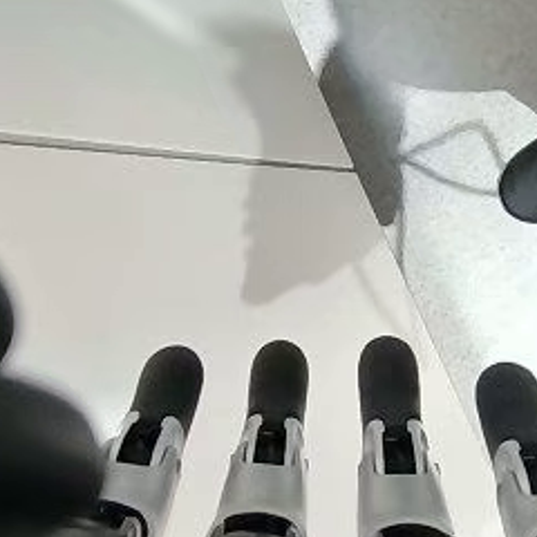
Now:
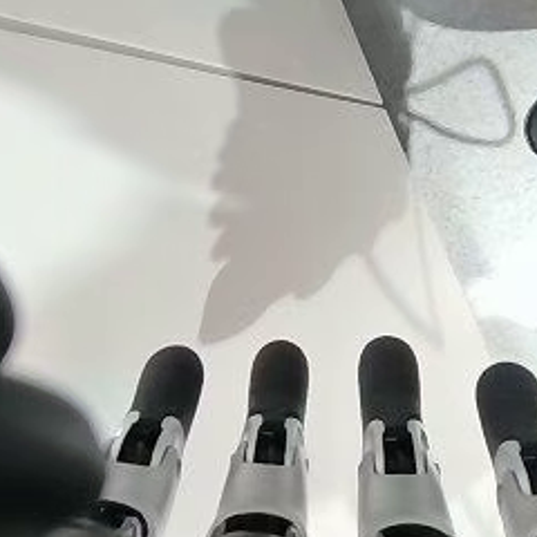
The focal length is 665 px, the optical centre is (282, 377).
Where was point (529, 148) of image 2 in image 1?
[502, 209]
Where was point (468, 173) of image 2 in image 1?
[443, 233]
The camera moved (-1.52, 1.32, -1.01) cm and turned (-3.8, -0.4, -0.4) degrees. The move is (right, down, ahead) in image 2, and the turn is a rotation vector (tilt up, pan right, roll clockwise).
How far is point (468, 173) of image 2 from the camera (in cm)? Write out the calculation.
Same point in image 1: (443, 233)
Lens distortion: small
With the camera's turn undone = (443, 233) rotated by (3.8, 0.4, 0.4) degrees = (452, 187)
Parallax in x = 452 - 468 = -16 px
Pixels from centre = 452 - 282 = 170 px
Depth = (focal length × move right - pixels from centre × move ahead) / parallax = (665 × (-1.52) - 170 × (-1.01)) / (-16) = (-1010.8 - (-171.7)) / (-16) = -839.1 / (-16) = 52.4 cm
